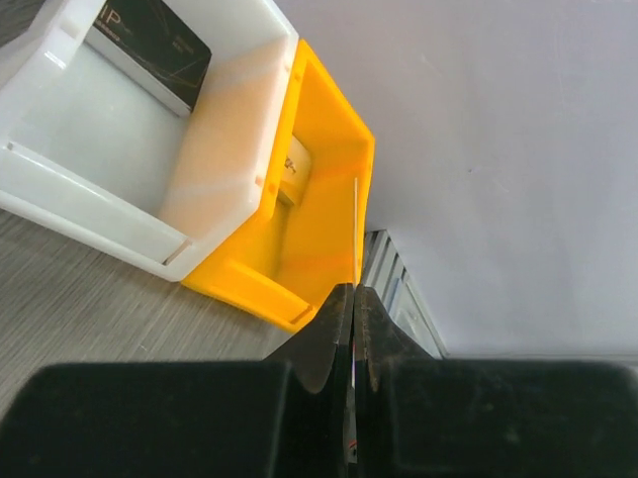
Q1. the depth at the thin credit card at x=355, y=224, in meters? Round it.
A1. 0.35

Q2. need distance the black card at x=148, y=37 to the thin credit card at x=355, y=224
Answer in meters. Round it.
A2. 0.19

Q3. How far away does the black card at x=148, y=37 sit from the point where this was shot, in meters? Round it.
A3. 0.27

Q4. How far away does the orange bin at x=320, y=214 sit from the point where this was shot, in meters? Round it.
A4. 0.38

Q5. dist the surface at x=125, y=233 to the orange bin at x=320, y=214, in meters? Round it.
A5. 0.18

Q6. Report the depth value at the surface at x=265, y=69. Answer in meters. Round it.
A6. 0.29

